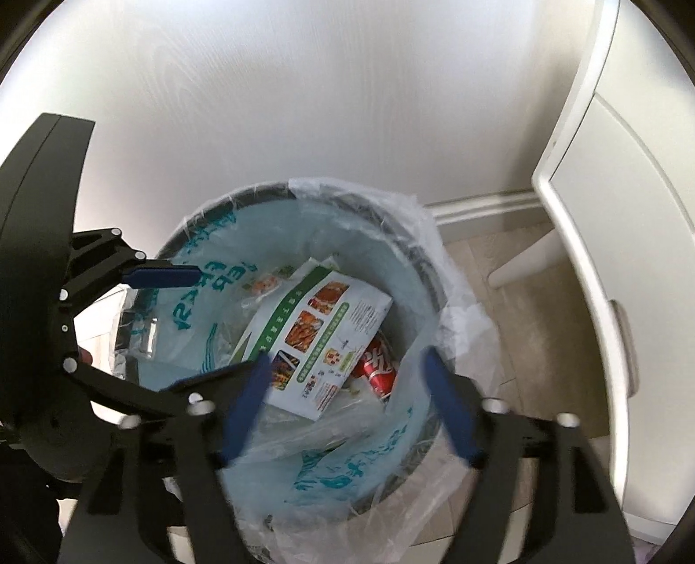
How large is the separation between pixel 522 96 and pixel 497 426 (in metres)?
0.376

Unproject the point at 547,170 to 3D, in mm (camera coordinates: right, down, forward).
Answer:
(182, -103, 180)

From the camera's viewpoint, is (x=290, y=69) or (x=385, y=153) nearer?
(x=290, y=69)

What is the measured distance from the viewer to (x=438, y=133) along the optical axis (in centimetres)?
29.6

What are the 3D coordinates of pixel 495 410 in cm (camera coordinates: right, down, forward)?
(4.8, 4.1, 7.0)

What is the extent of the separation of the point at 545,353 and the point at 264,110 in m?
0.524

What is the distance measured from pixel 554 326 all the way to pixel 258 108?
53.0 cm

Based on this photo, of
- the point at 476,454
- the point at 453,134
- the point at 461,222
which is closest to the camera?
the point at 476,454

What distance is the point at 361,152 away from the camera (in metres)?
0.311

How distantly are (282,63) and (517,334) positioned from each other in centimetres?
48.3

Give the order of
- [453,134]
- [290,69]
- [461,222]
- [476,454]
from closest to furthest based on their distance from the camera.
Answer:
1. [476,454]
2. [290,69]
3. [453,134]
4. [461,222]

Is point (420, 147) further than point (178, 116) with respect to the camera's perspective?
Yes

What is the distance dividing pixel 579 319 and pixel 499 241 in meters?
0.216

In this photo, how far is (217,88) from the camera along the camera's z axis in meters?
0.185

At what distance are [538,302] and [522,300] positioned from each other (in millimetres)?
32

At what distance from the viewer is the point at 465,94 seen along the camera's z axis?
0.236 meters

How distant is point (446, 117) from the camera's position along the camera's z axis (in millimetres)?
270

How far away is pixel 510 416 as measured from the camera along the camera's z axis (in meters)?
0.066

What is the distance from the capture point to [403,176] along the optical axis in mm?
365

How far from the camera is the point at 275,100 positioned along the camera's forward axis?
21.8 cm

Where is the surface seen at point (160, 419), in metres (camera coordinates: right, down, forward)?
(-0.057, 0.041, 0.059)

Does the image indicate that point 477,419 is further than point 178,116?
No

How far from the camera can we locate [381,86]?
0.224 meters
